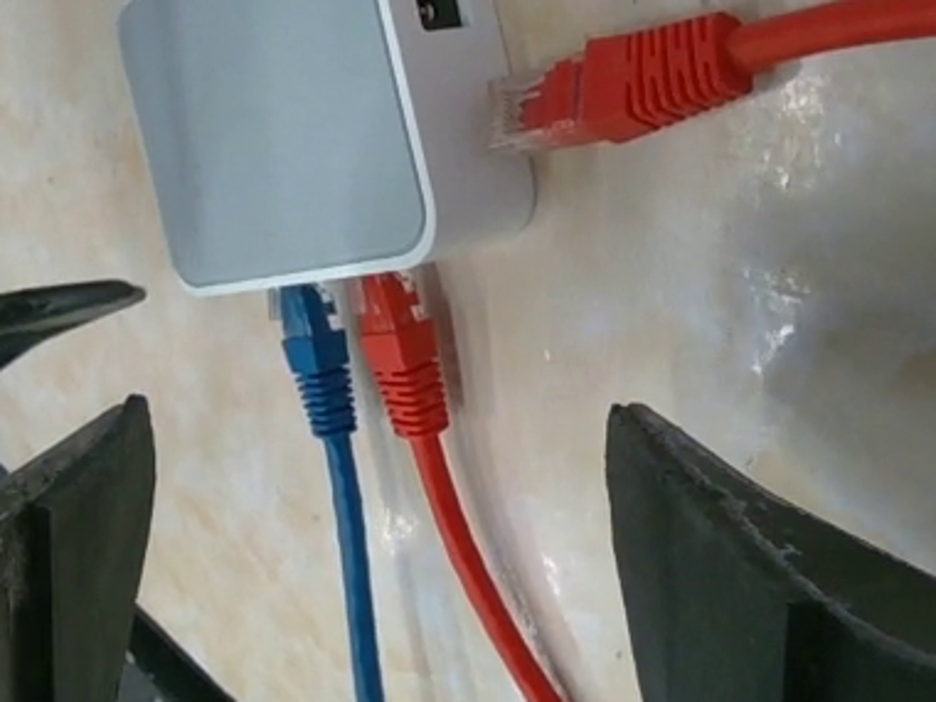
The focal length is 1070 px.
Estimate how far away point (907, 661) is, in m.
0.065
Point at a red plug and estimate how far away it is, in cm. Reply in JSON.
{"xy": [649, 75], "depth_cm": 14.6}
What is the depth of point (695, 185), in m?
0.153
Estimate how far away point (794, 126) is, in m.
0.139
